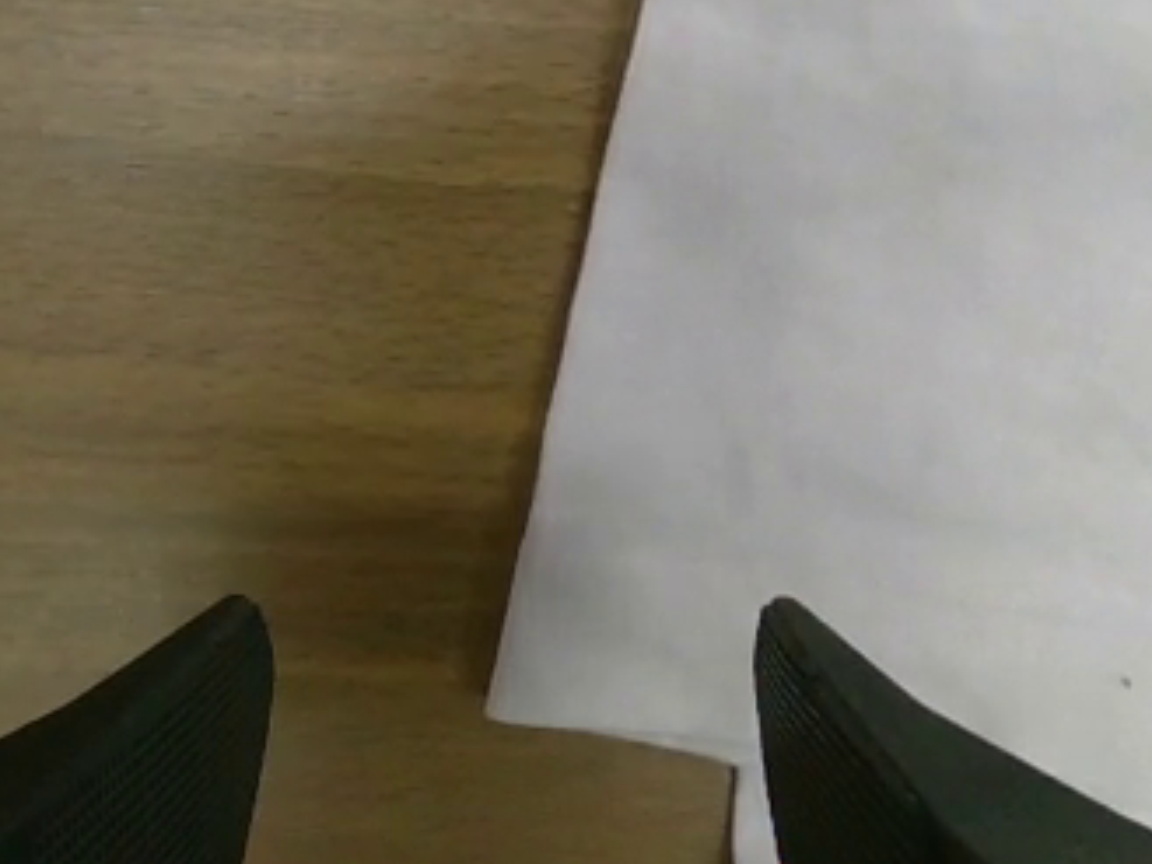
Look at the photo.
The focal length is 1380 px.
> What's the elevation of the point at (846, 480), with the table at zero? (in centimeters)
0.0
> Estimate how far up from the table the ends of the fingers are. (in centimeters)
3.6
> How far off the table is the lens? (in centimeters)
17.8
